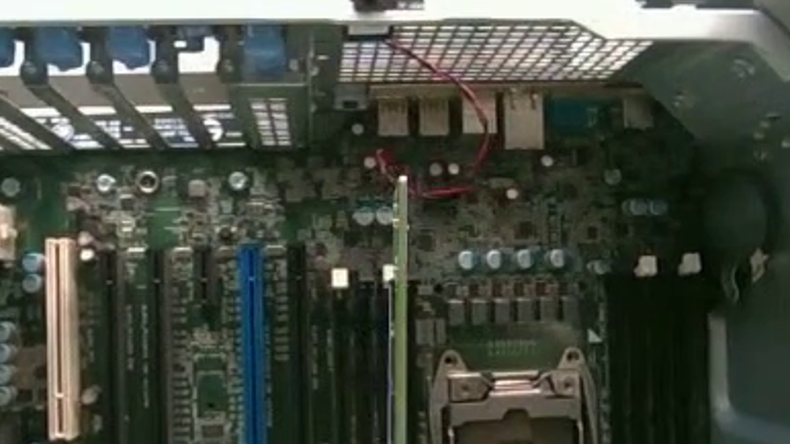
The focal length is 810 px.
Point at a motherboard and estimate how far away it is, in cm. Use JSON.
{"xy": [363, 361], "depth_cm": 35.8}
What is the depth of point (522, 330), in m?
0.364
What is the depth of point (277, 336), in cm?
35.8
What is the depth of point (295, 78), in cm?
25.4
